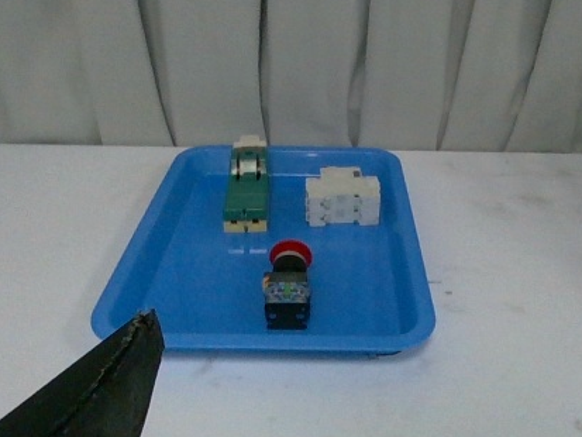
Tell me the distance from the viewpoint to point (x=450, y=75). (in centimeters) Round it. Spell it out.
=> sixty-eight centimetres
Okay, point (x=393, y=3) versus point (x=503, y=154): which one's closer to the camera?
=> point (x=393, y=3)
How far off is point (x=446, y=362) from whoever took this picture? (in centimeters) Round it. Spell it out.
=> forty-four centimetres
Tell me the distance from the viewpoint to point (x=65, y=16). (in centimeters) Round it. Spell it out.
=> sixty-seven centimetres
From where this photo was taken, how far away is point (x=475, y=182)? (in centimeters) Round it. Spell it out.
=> sixty-eight centimetres
